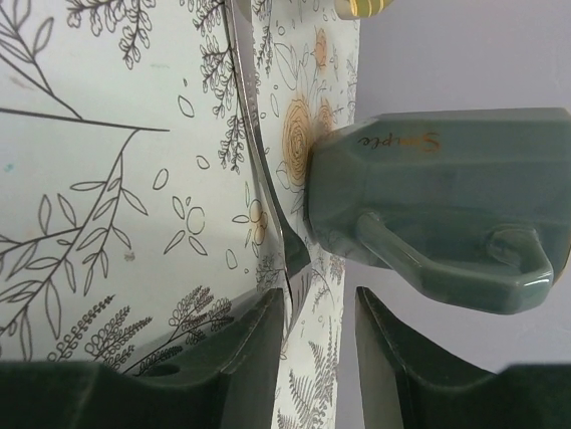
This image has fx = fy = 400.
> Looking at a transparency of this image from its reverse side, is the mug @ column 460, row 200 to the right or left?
left
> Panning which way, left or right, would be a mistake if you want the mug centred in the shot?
left
